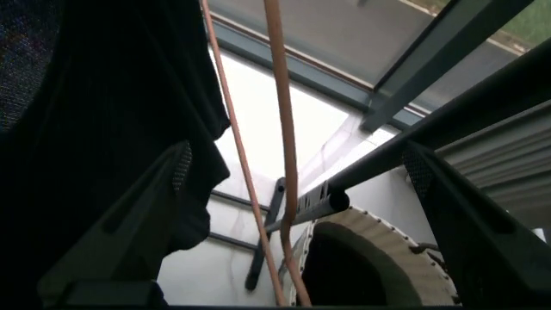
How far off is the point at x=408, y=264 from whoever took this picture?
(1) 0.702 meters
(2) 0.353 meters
(1)
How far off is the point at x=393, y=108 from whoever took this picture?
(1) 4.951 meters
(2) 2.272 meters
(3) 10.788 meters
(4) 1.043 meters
(4)
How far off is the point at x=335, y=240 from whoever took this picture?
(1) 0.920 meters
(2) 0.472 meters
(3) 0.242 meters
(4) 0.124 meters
(1)
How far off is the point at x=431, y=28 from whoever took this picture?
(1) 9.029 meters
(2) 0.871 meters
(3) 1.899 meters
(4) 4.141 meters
(2)
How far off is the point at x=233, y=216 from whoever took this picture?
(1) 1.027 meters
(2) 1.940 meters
(1)
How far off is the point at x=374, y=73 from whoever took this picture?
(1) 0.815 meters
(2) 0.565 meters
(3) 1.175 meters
(3)
